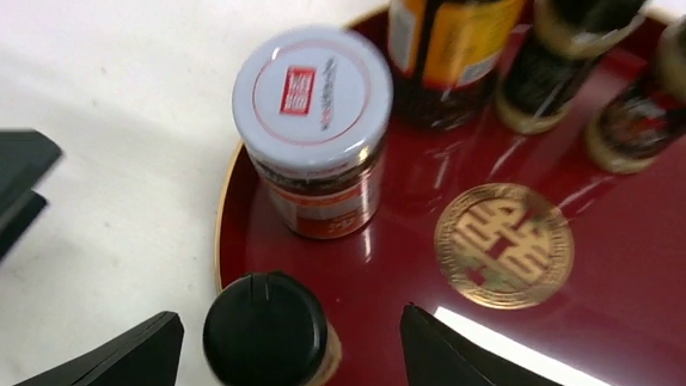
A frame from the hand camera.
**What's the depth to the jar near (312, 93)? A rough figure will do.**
about 18 cm

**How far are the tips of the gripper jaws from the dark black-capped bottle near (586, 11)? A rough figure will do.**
about 17 cm

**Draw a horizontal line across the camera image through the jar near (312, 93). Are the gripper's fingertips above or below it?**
below

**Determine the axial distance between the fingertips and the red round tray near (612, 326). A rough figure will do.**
about 4 cm

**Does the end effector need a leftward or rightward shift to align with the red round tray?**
right

